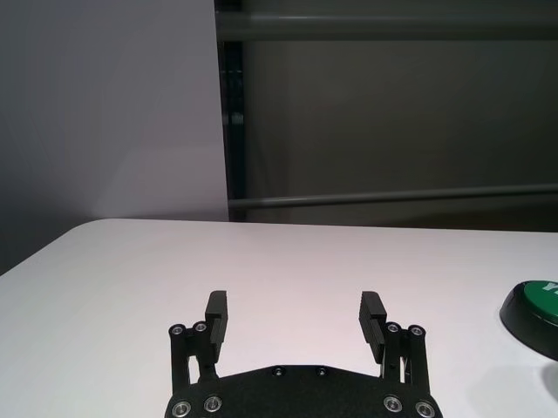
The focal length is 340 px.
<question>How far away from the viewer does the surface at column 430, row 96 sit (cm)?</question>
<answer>~88.3 cm</answer>
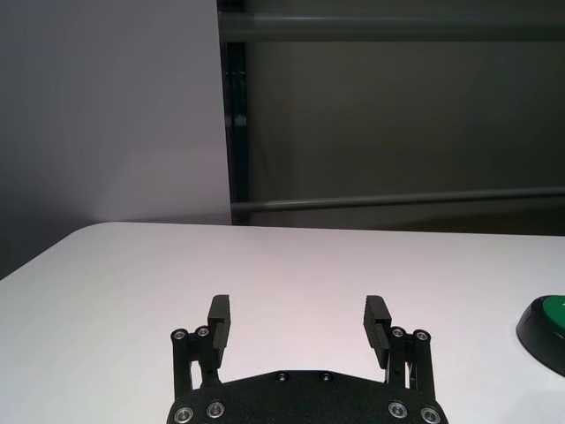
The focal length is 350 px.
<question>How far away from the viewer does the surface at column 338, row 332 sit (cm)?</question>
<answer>~32.5 cm</answer>
